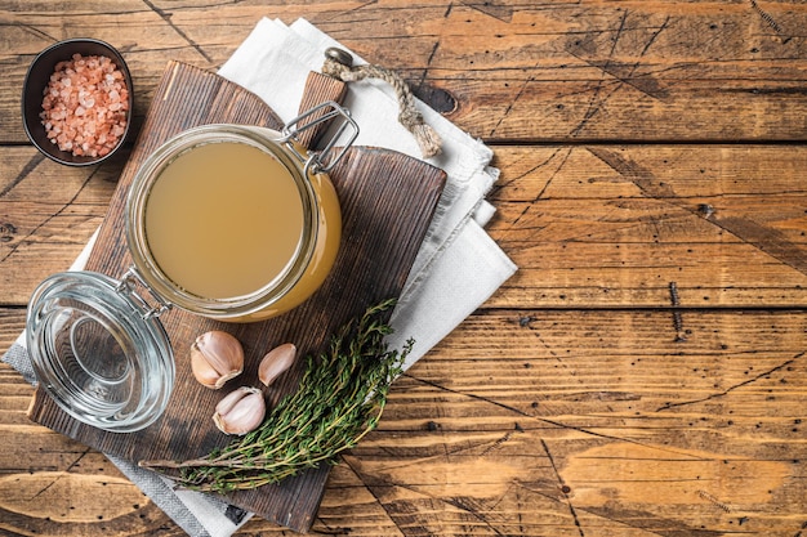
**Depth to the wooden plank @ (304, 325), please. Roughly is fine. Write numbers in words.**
seventy-five centimetres

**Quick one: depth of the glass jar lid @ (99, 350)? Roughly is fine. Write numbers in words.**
seventy-two centimetres

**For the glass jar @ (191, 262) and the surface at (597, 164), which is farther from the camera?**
the surface at (597, 164)

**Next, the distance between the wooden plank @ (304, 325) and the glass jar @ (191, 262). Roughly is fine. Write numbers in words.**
ten centimetres

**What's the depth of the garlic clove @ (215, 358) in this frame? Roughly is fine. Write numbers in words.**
seventy-three centimetres

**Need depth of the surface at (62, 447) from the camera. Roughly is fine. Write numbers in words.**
eighty-two centimetres

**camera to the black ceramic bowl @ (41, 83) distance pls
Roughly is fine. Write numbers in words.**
seventy-eight centimetres

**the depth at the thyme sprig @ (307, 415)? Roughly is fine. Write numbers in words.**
seventy-three centimetres

